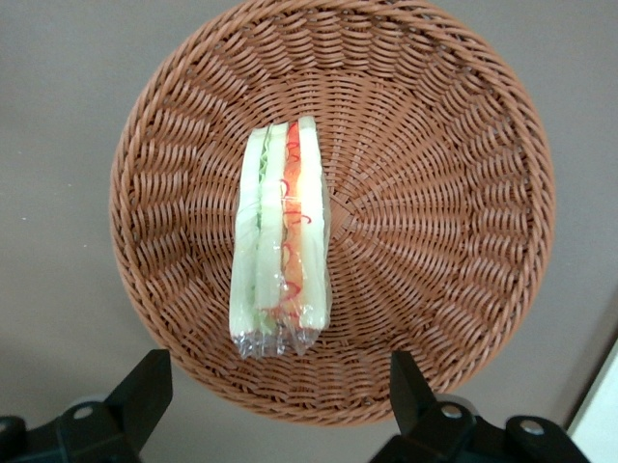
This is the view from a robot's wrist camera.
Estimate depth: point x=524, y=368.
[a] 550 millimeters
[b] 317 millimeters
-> [b] 317 millimeters
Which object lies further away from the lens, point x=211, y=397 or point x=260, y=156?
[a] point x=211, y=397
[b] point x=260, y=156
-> [a] point x=211, y=397
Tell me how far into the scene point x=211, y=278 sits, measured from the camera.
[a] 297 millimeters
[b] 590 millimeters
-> [a] 297 millimeters
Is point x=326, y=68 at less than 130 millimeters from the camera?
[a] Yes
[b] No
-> [b] No
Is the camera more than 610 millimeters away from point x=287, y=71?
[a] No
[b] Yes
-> [a] No
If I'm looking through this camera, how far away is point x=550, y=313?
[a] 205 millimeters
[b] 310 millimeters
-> [b] 310 millimeters
